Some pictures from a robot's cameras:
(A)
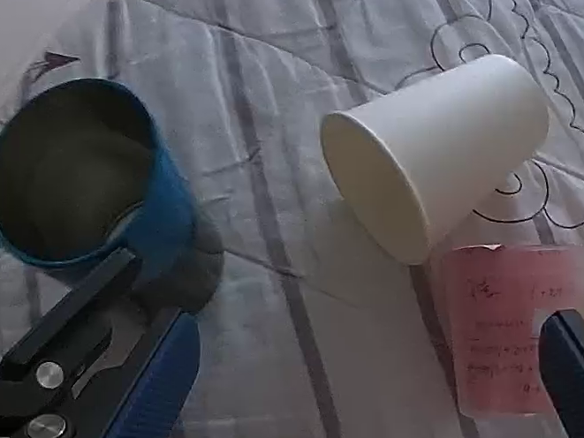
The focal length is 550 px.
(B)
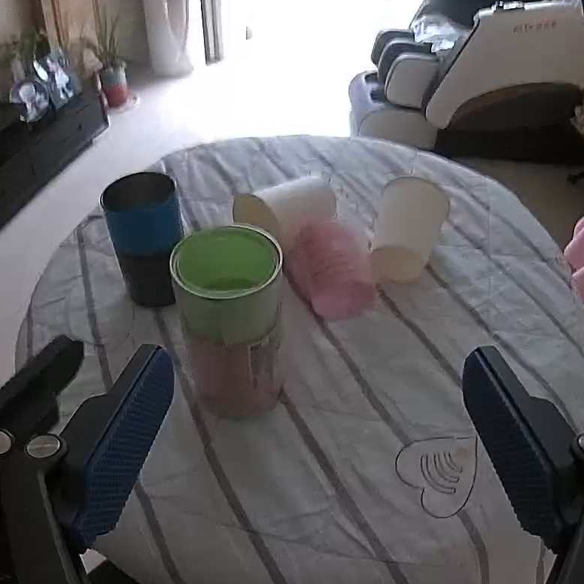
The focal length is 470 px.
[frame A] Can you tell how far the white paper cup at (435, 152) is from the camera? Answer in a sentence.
I'd estimate 20.4 centimeters.
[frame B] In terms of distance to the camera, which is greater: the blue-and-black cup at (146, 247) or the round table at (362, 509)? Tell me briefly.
Probably the blue-and-black cup.
